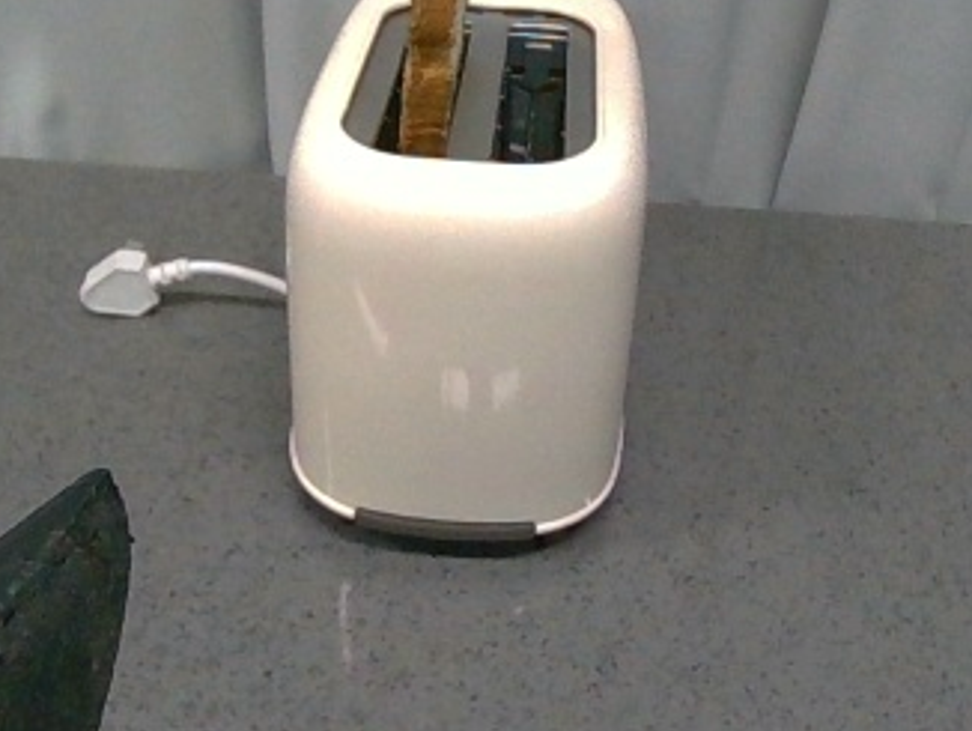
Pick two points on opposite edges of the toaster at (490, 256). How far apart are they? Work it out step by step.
Real size ≈ 12.2 cm
Edge pixels: (287, 256), (639, 256)
Size in the image = 639 − 287 = 352 px
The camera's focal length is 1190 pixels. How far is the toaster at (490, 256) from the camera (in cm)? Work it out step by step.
Distance from the camera = focal length × real size / size in the image = 1190 × 12.2 / 352 = 41.2 cm
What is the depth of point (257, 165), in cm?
73.6
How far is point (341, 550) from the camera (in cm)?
46.7
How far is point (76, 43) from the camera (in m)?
0.69
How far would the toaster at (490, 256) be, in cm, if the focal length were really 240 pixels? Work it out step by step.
Distance from the camera = focal length × real size / size in the image = 240 × 12.2 / 352 = 8.3 cm
